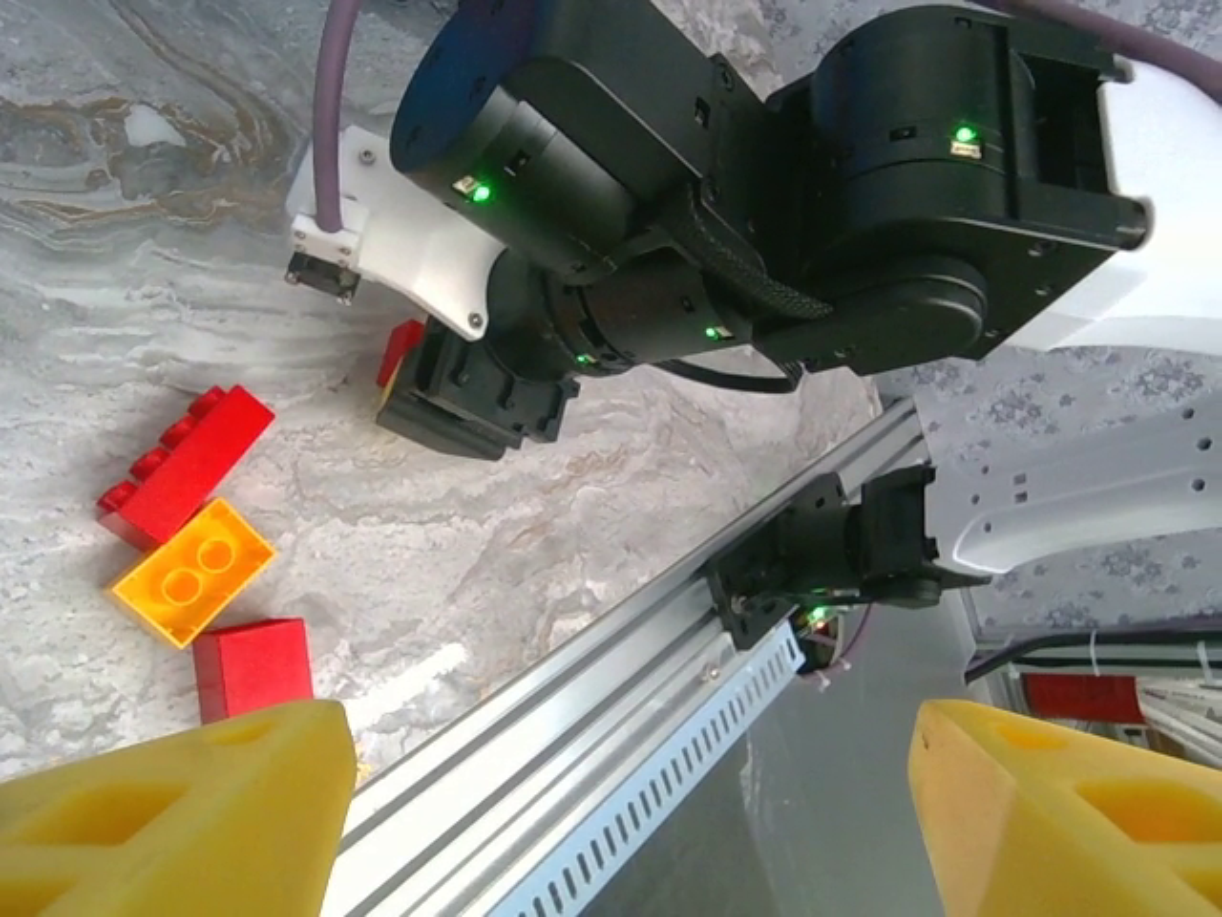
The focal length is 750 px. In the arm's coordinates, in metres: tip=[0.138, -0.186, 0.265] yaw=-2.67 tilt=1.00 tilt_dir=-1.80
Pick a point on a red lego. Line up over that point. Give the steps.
Red lego: at (176, 476)
Where the gripper would land: (137, 680)
Error right in the image: about -0.004 m
Error up in the image: about 0.071 m
Image right, in the arm's axes = (cos(yaw), sin(yaw)) = (cos(-2.67), sin(-2.67)) = (-0.891, -0.454)
Image up, in the arm's axes = (-sin(yaw), cos(yaw)) = (0.454, -0.891)
Move = error right * image right + error up * image up = -0.004 * (-0.891, -0.454) + 0.071 * (0.454, -0.891) = (0.036, -0.061) m
Goal = tip + move = (0.138, -0.186) + (0.036, -0.061) = (0.174, -0.247) m
Distance to move = sqrt(0.036^2 + (-0.061)^2) = 0.071 m
Lined up already (within 0.02 m)? 0.071 >= 0.02, so no
